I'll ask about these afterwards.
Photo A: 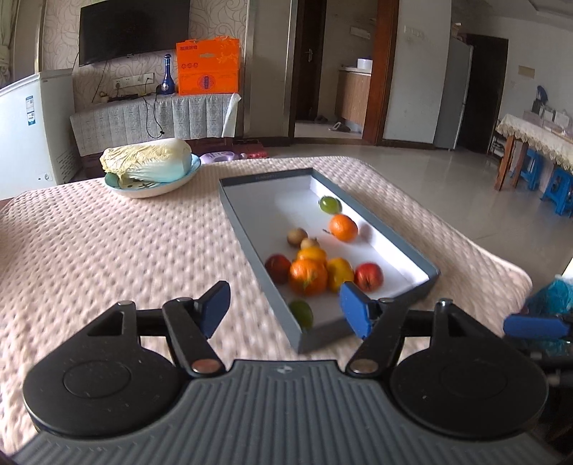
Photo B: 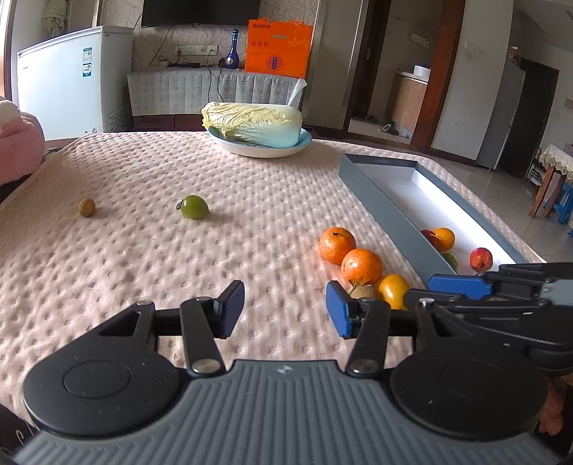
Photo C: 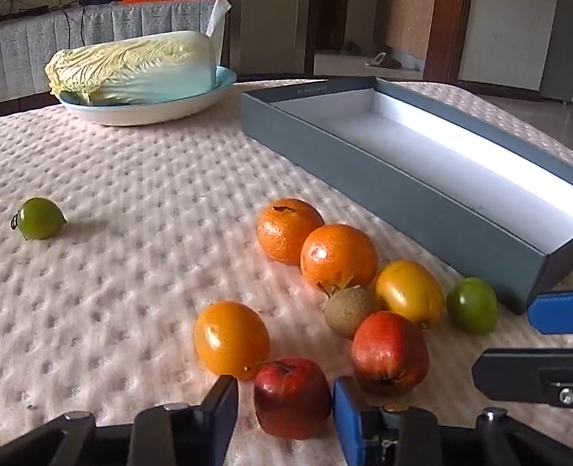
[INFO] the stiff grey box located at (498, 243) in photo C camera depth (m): 0.22
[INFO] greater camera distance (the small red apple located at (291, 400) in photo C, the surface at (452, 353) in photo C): surface at (452, 353) in photo C
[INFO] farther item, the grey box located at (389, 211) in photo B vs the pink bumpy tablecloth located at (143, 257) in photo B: grey box
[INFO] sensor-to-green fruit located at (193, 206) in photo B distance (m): 0.29
